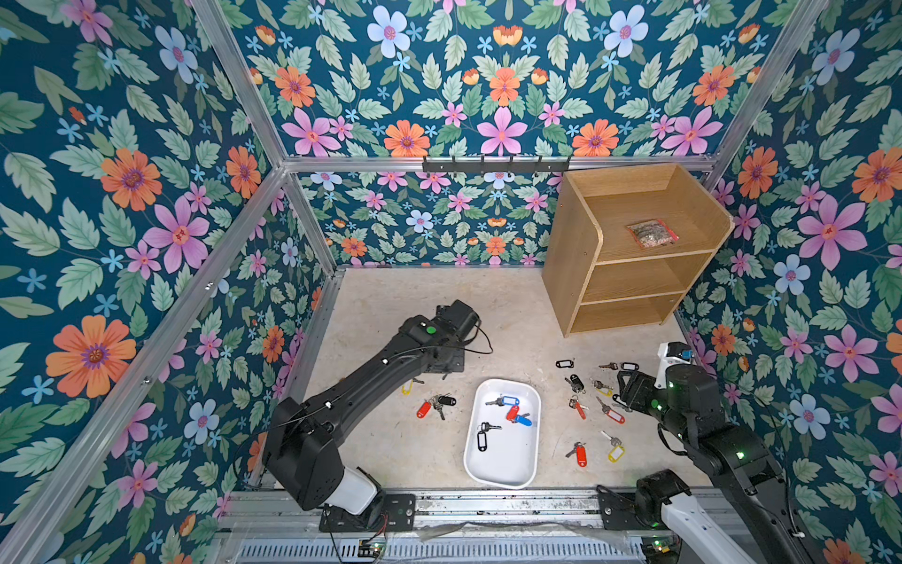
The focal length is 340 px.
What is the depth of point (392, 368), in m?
0.510
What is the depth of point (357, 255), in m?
1.231
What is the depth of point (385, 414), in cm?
90.4
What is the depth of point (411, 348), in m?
0.527
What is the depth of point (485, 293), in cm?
115.9
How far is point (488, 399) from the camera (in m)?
0.914
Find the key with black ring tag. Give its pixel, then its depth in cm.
(577, 386), 93.8 cm
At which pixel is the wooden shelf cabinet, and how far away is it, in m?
(594, 270), 0.814 m
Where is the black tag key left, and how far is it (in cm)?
(438, 402), 90.9 cm
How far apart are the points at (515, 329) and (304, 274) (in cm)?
70.4
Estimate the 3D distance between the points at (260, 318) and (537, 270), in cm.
85.5
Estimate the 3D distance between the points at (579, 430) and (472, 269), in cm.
62.9
